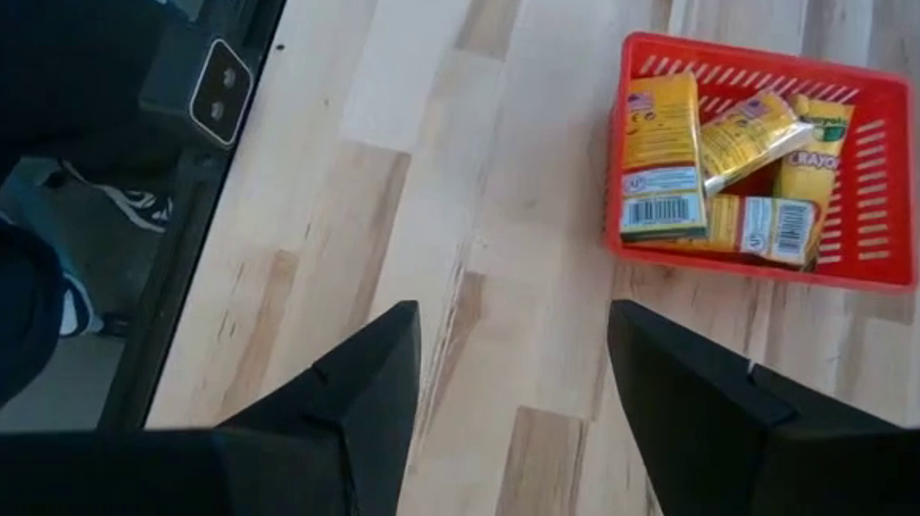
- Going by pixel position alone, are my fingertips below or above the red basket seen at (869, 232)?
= below
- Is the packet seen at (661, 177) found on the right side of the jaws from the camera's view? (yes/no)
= yes
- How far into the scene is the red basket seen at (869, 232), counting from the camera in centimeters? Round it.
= 26
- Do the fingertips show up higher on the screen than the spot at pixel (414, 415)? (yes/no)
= yes
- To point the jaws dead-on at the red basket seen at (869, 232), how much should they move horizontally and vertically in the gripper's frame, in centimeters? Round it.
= 19 to the right / 4 down
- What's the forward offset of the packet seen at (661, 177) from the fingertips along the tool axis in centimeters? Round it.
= 14
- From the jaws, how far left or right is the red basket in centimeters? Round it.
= 19 to the right
